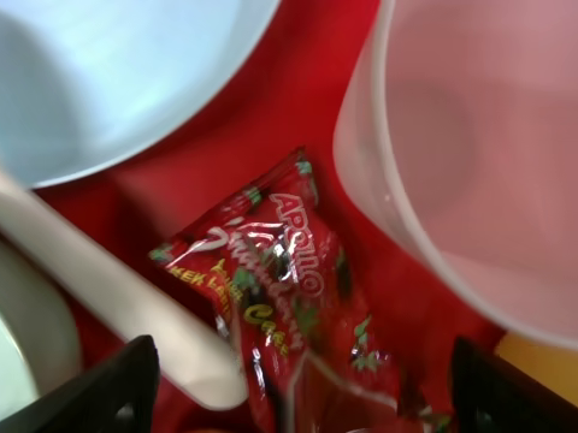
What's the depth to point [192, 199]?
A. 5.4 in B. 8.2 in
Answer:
A.
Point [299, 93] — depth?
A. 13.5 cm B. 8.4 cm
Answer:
A.
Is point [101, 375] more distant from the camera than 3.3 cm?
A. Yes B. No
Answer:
A.
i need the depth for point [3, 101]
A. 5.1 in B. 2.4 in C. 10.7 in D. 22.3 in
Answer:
A.
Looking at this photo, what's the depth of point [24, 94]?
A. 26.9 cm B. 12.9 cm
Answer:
B.
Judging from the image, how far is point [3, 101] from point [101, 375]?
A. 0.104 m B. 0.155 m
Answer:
A.
